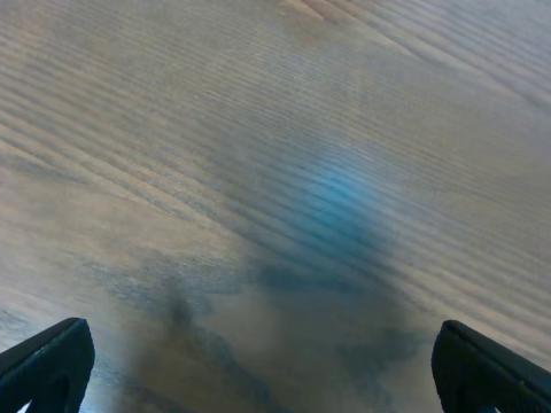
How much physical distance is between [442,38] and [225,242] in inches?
9.22

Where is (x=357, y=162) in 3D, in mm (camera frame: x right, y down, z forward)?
(48, -26, 220)

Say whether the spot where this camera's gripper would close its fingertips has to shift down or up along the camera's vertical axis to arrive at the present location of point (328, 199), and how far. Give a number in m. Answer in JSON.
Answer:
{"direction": "up", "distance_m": 0.038}

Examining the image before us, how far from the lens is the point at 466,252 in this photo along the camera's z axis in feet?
0.693

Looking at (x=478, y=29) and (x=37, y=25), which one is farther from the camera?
(x=478, y=29)

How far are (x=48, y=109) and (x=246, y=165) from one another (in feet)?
0.352

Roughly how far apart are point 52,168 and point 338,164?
5.91 inches

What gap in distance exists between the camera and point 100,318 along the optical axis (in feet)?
0.510

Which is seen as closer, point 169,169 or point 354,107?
point 169,169

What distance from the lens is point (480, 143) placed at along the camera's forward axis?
0.249 meters

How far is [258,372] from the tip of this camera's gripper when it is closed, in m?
0.077

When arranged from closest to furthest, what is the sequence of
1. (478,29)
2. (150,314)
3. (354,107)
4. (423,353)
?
(150,314) < (423,353) < (354,107) < (478,29)

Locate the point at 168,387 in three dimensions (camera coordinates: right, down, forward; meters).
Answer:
(-0.044, 0.075, 0.151)

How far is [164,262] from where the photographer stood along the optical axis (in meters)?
0.171

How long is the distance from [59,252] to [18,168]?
4.9 cm

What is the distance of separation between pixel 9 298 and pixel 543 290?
268 mm

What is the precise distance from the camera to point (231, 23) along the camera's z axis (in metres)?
0.243

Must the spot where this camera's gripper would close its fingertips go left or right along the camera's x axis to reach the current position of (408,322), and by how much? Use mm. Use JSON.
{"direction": "right", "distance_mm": 70}

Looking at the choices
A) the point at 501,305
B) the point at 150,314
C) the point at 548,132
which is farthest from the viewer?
the point at 548,132

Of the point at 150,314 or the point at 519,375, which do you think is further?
the point at 150,314

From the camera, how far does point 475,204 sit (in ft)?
0.745

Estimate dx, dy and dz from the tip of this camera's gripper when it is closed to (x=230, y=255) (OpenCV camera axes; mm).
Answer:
(-17, -10, 85)

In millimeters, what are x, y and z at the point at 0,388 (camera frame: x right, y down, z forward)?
(-48, 32, 62)

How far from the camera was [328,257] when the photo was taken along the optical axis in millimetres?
191

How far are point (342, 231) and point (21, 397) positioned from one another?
0.157 meters

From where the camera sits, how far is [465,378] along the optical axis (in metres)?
0.082

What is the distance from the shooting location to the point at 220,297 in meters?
0.171
